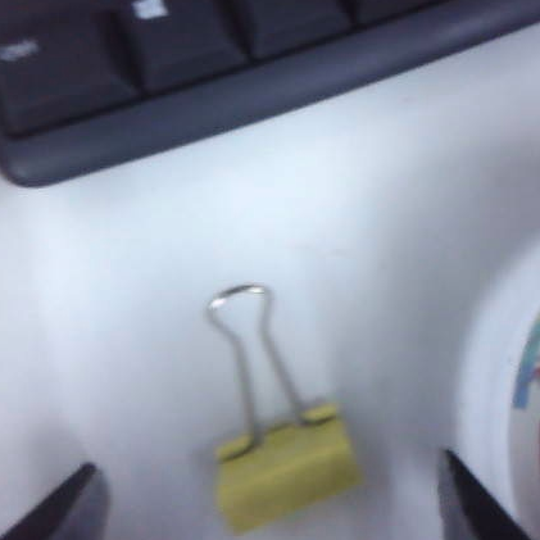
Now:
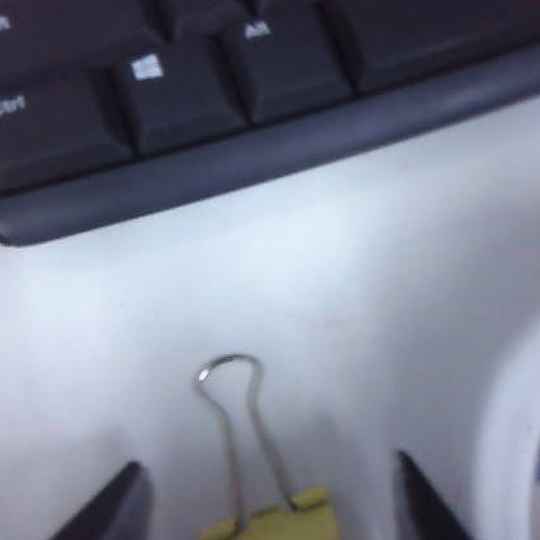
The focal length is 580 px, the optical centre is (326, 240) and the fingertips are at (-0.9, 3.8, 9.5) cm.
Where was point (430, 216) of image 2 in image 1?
[432, 149]
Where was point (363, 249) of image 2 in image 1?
[366, 184]
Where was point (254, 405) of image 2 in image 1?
[265, 329]
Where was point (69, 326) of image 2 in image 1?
[84, 262]
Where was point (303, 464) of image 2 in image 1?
[311, 383]
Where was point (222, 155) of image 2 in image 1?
[225, 92]
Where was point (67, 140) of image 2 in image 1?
[76, 81]
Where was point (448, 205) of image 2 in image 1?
[449, 138]
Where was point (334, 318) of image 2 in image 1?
[337, 251]
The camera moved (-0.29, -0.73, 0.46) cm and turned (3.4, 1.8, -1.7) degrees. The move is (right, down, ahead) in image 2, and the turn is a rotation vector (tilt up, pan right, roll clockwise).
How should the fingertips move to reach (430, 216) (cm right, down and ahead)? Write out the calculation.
Same point in image 1: (432, 149)
Lens distortion: small
Without the rotation = (432, 149) rotated by (-3.4, -1.8, 1.7) degrees = (415, 187)
Shift in y = 187 - 216 = -29 px
Pixels from centre = 187 - 240 = -53 px
Depth = (focal length * move down - pixels from centre * move ahead) / shift = (580 * (-0.73) - (-53) * 0.46) / (-29) = (-423.4 - (-24.38)) / (-29) = -399.02 / (-29) = 13.8 cm
Right of the camera = (x - centre x) * depth / focal length = (430 - 326) * 13.8 / 580 = 2.5 cm
Down from the camera = (y - centre y) * depth / focal length = (216 - 240) * 13.8 / 580 = -0.6 cm
Offset = (right, down, depth) - fingertips = (2.5, -0.6, 13.8) - (-0.9, 3.8, 9.5) = (3.4, -4.4, 4.3) cm
Would the fingertips close on that exact spot? no
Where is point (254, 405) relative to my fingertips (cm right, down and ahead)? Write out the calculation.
Same point in image 1: (265, 329)
Lens distortion: small
Without the rotation = (265, 329) rotated by (-3.4, -1.8, 1.7) degrees = (243, 363)
Shift in y = 363 - 405 = -42 px
Pixels from centre = 363 - 240 = 123 px
Depth = (focal length * move down - pixels from centre * move ahead) / shift = (580 * (-0.73) - 123 * 0.46) / (-42) = (-423.4 - 56.58) / (-42) = -479.98 / (-42) = 11.4 cm
Right of the camera = (x - centre x) * depth / focal length = (254 - 326) * 11.4 / 580 = -1.4 cm
Down from the camera = (y - centre y) * depth / focal length = (405 - 240) * 11.4 / 580 = 3.2 cm
Offset = (right, down, depth) - fingertips = (-1.4, 3.2, 11.4) - (-0.9, 3.8, 9.5) = (-0.5, -0.6, 1.9) cm
Would the fingertips close on that exact spot? no
